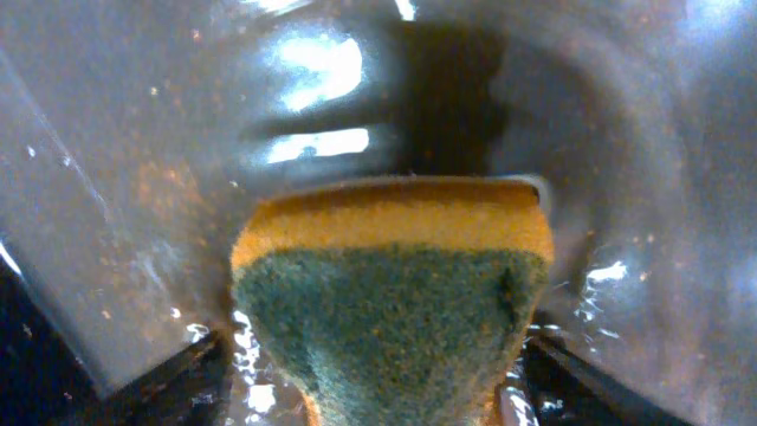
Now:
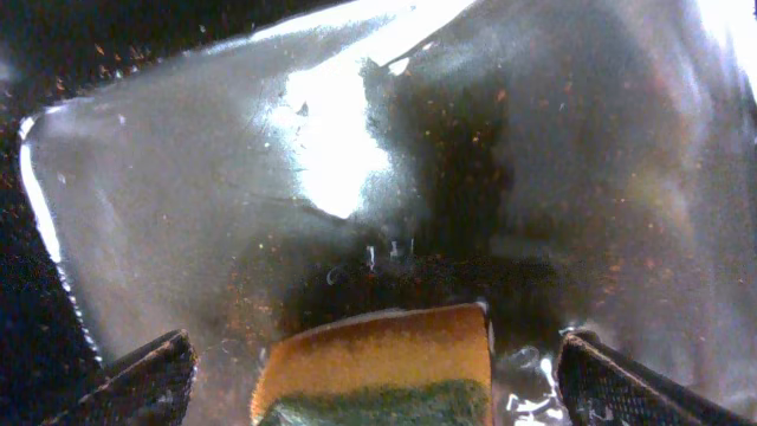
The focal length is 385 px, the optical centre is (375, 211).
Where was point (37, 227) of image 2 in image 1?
out of view
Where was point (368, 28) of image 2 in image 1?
out of view
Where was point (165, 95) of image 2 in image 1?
out of view
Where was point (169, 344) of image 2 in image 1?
on the gripper
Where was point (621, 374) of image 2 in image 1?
on the gripper
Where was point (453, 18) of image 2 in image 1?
out of view
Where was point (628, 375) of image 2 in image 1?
on the gripper
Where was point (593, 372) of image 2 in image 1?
on the gripper
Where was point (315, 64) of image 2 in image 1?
out of view
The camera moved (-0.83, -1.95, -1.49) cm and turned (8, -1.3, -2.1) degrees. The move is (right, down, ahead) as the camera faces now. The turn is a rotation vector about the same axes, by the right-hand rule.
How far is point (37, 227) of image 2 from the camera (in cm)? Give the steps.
Match in image 1: out of view, so can't triangulate
Depth ≈ 10.2 cm
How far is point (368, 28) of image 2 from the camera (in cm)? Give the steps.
Match in image 1: out of view, so can't triangulate
Depth ≈ 8.3 cm
